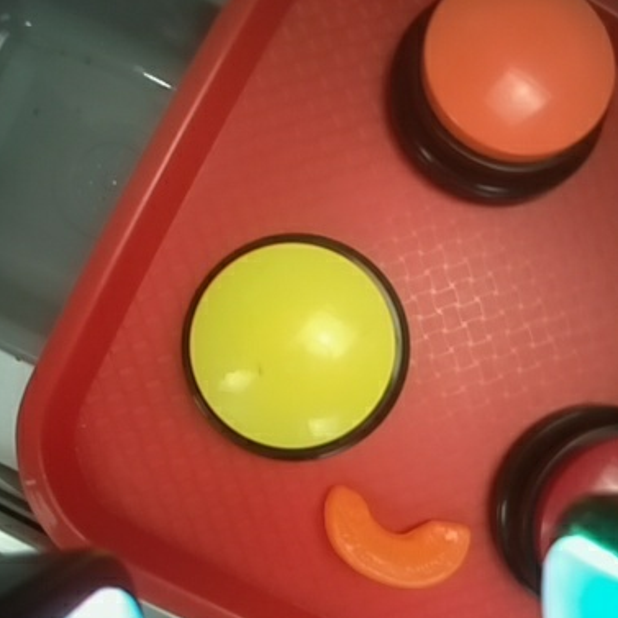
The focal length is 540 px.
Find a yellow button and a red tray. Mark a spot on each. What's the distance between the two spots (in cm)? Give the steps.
Yellow button: pixel (294, 343), depth ≈ 17.7 cm
Red tray: pixel (117, 395), depth ≈ 21.1 cm
Offset across the image ≈ 7.6 cm
Depth offset = 21.1 - 17.7 = 3.4 cm
Straight-line distance = √(offset across the image² + depth offset²) = √(7.6² + 3.4²) = 8.3 cm
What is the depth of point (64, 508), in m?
0.201
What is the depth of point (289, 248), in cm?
18.1
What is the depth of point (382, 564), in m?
0.205
